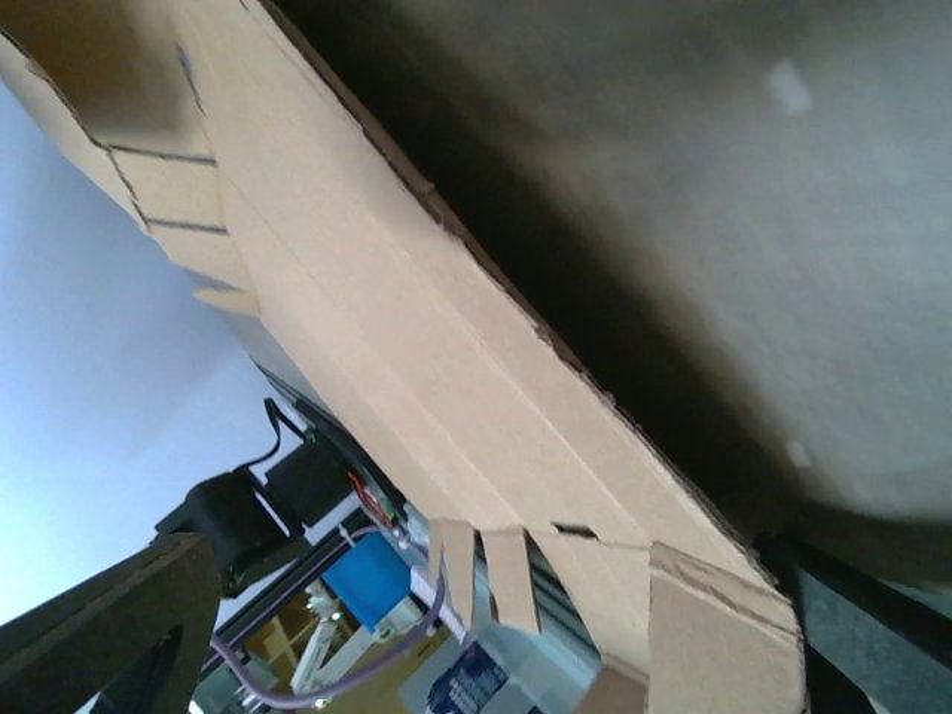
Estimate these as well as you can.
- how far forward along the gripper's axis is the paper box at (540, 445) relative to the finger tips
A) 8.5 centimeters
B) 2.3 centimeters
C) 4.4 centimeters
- C) 4.4 centimeters
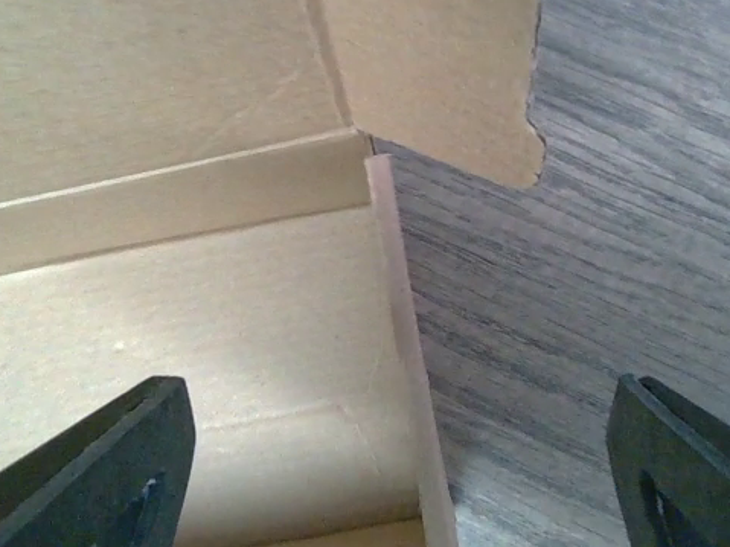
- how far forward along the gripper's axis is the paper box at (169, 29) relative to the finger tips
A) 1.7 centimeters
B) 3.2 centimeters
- B) 3.2 centimeters
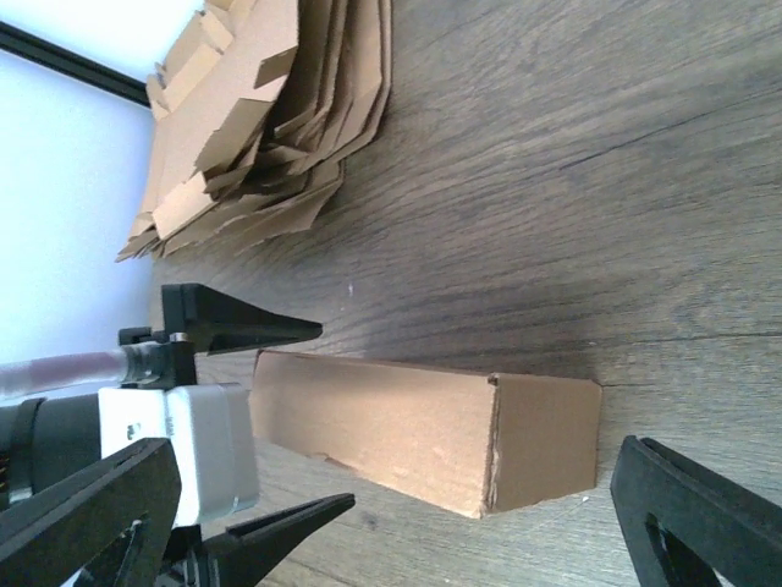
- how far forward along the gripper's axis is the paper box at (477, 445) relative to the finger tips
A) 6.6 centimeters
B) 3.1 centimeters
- A) 6.6 centimeters
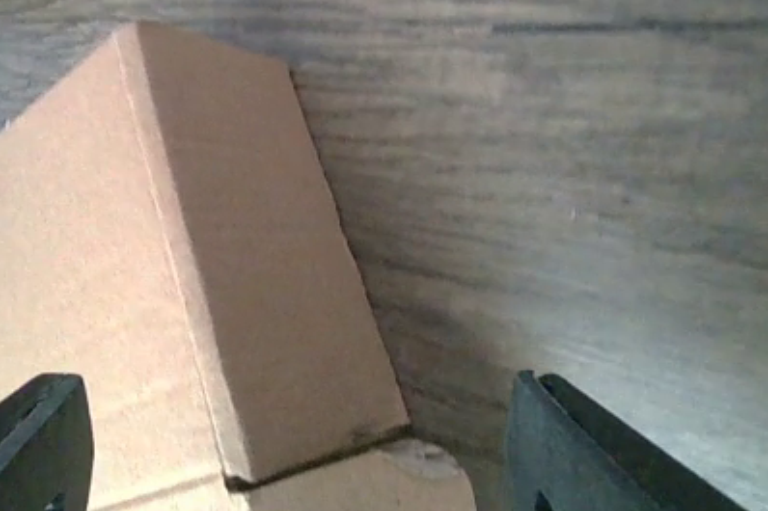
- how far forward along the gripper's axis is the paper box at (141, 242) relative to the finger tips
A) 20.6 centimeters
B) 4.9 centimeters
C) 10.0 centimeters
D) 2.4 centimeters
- B) 4.9 centimeters
